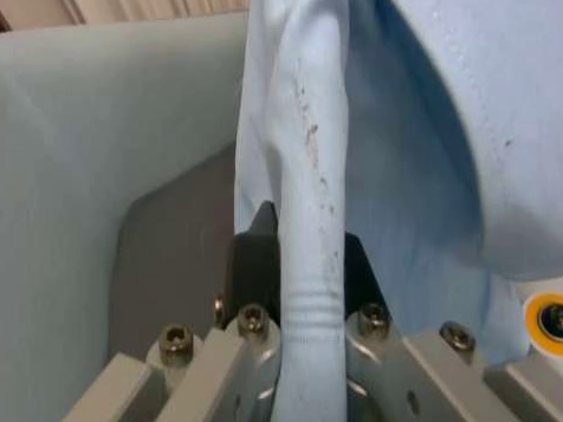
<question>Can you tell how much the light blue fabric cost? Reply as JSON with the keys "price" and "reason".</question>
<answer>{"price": null, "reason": "I can't tell the price from a photo"}</answer>
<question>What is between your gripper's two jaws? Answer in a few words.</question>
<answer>A bunched strip of light blue fabric.</answer>
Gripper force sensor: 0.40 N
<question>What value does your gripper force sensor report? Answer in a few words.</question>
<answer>0.40 N</answer>
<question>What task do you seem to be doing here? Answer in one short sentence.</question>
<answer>I seem to be picking up or handling a piece of cloth with my gripper.</answer>
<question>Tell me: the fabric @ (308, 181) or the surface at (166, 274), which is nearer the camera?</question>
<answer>The fabric @ (308, 181).</answer>
